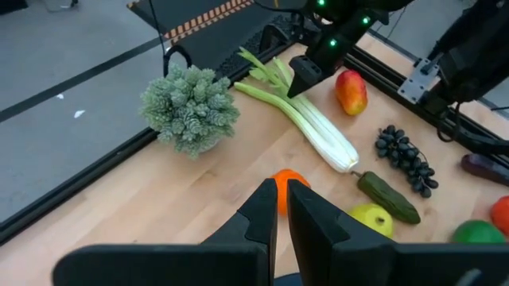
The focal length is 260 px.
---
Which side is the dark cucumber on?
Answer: Right.
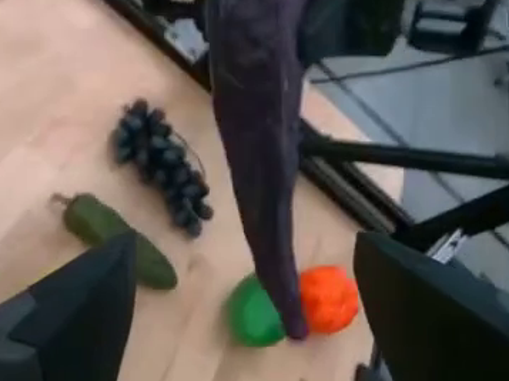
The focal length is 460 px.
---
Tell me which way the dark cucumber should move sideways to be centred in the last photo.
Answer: Right.
